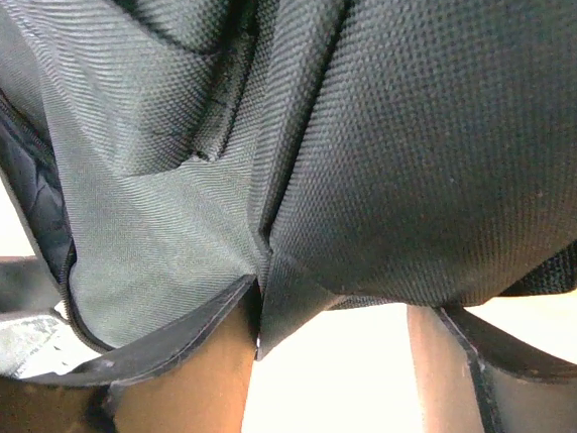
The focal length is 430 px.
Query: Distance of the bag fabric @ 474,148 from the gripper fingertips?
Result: 8.5 centimetres
